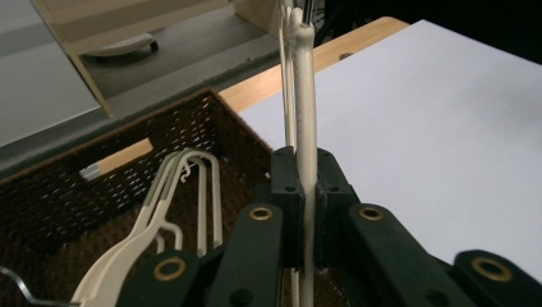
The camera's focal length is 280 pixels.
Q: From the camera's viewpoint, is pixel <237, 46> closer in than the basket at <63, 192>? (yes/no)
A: No
